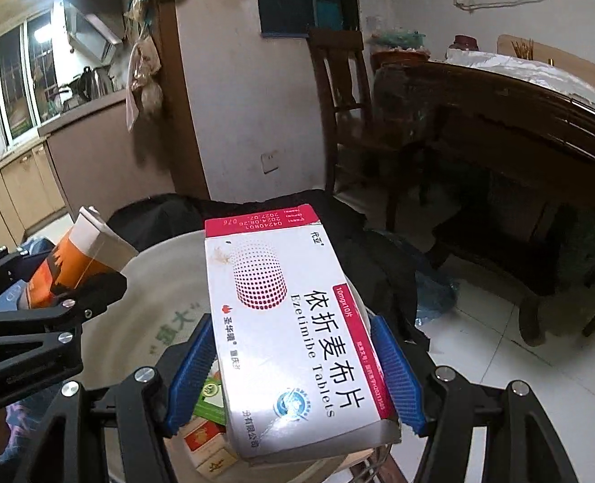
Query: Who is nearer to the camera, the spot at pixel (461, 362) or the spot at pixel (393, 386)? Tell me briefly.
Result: The spot at pixel (393, 386), I think.
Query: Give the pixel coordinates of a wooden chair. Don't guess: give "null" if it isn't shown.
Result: (339, 90)
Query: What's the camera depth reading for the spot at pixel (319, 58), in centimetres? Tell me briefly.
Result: 110.1cm or so.
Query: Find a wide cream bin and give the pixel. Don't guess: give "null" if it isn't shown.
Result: (150, 315)
